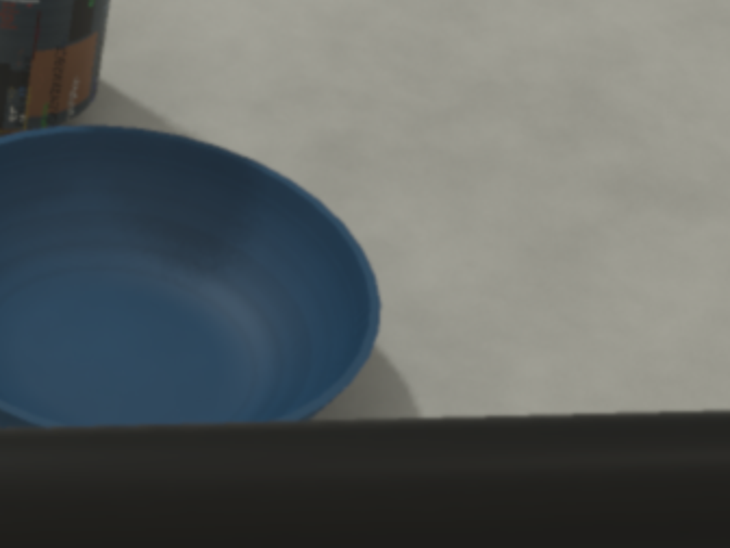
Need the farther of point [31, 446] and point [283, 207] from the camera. point [283, 207]
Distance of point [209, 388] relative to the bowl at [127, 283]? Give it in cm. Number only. 5.0
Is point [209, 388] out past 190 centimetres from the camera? No
